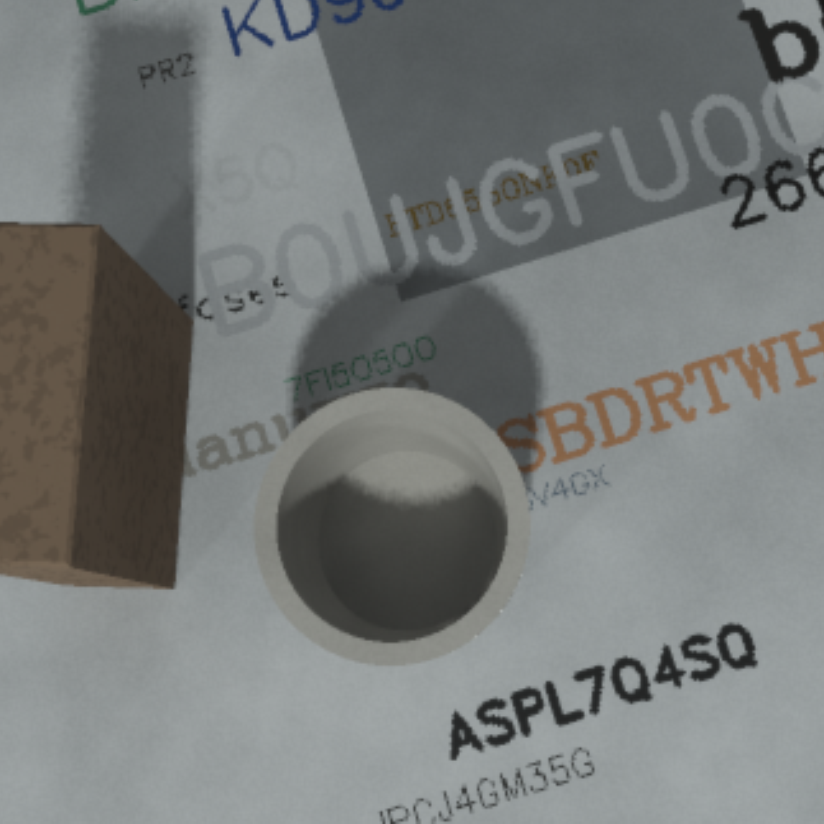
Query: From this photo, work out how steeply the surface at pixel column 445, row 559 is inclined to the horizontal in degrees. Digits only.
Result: 0
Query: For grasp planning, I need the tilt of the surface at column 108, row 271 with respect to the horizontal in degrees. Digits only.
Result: 90
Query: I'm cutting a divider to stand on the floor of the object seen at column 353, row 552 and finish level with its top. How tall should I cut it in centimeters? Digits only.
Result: 4
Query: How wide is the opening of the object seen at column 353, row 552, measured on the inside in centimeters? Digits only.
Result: 4
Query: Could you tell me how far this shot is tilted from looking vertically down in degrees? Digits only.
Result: 10
